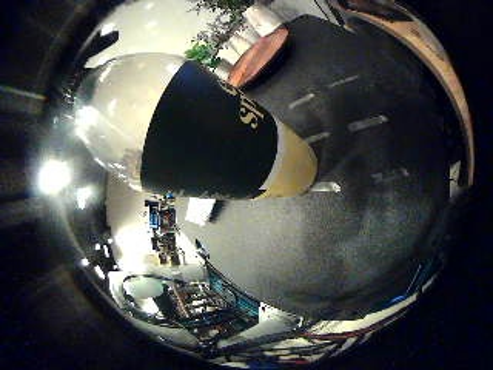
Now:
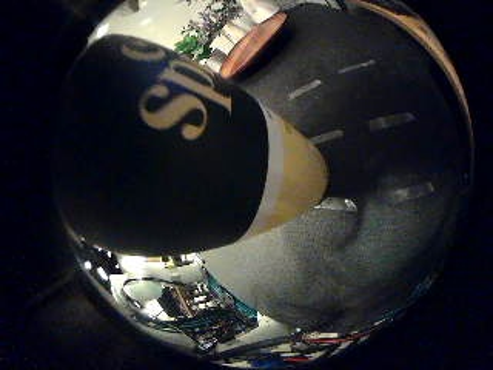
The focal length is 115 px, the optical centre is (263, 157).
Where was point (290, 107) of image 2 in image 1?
[290, 114]
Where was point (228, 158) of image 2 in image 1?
[261, 135]
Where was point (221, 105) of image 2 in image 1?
[258, 115]
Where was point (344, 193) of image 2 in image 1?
[329, 177]
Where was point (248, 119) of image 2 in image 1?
[268, 121]
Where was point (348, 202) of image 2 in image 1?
[334, 185]
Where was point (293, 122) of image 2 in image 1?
[292, 126]
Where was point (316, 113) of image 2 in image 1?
[310, 119]
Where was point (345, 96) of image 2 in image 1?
[333, 105]
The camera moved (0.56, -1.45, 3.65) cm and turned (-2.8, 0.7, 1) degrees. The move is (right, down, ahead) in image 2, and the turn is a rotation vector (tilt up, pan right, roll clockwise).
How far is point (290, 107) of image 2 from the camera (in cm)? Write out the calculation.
In image 1: (290, 114)
Lens distortion: small
Without the rotation = (290, 114) rotated by (2.8, -0.7, -1) degrees = (288, 107)
Parallax in x = 288 − 290 = -2 px, too small to triangulate
Depth by eye ≈ 14.6 cm
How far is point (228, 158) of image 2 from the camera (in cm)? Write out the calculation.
In image 1: (261, 135)
Lens distortion: small
Without the rotation = (261, 135) rotated by (2.8, -0.7, -1) degrees = (259, 129)
Parallax in x = 259 − 228 = 31 px
Pixels from centre = 259 − 263 = -4 px
Depth = (focal length × move right − pixels from centre × move ahead) / parallax = (115 × 0.56 − (-4) × 3.65) / 31 = (64.4 − (-14.6)) / 31 = 79 / 31 = 2.5 cm
